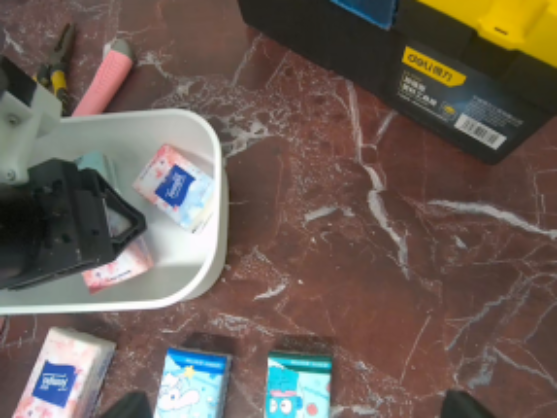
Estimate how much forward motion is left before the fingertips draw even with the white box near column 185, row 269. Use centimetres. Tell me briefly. 19.1 cm ahead.
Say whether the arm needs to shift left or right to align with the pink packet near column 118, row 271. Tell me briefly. My answer: left.
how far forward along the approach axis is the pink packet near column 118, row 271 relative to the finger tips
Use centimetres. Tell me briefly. 17.2 cm more.
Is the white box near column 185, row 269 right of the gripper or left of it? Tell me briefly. Left, that's it.
